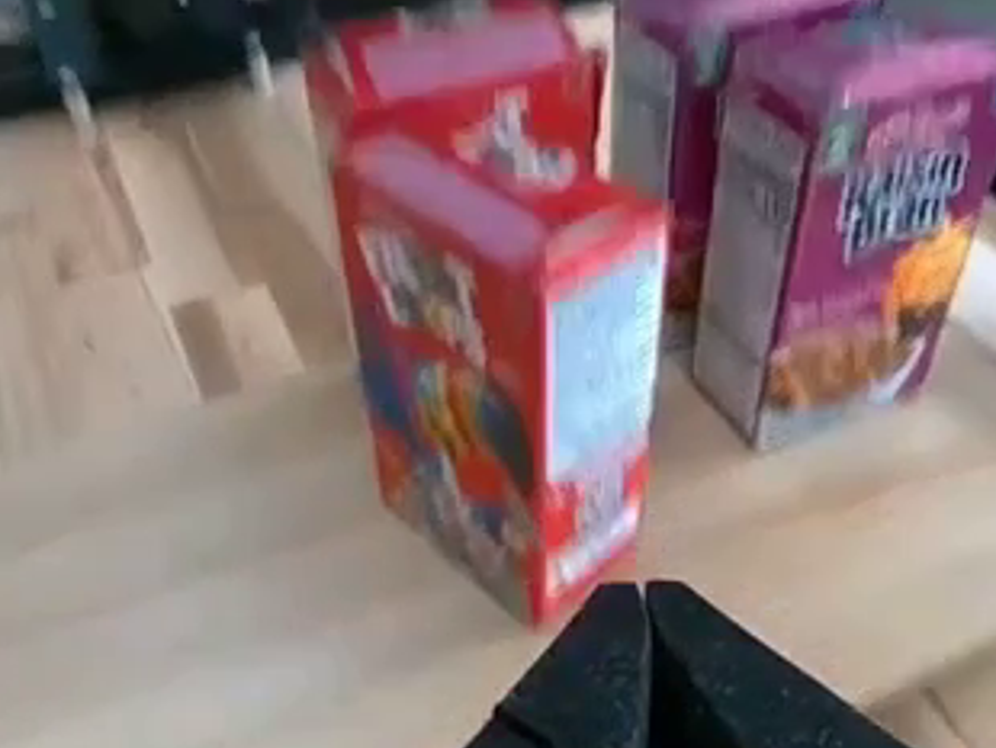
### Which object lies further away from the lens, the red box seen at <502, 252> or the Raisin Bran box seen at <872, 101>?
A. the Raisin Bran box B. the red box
A

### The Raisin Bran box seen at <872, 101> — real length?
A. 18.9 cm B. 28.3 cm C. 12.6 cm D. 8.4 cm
C

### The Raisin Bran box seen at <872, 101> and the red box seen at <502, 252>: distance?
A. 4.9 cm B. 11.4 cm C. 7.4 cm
B

